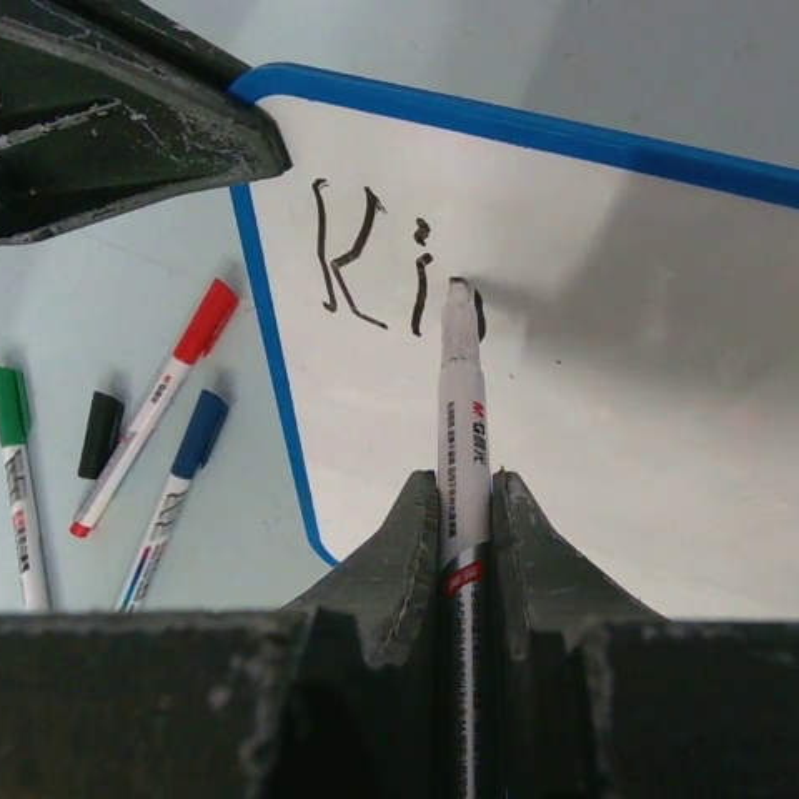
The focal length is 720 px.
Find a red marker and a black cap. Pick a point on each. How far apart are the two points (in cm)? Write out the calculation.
Red marker: pixel (220, 300), depth: about 33.9 cm
Black cap: pixel (107, 408), depth: about 34.7 cm
Offset in the image plane: about 7.8 cm
Depth offset = 34.7 - 33.9 = 0.8 cm
Total distance = sqrt(offset in the image plane^2 + depth offset^2) = sqrt(7.8^2 + 0.8^2) = 7.8 cm
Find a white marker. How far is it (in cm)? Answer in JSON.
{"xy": [465, 473], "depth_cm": 13.1}
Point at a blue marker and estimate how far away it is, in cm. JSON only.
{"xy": [210, 415], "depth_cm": 33.7}
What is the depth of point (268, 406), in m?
0.339
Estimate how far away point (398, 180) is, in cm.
16.3
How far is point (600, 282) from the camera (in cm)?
16.3
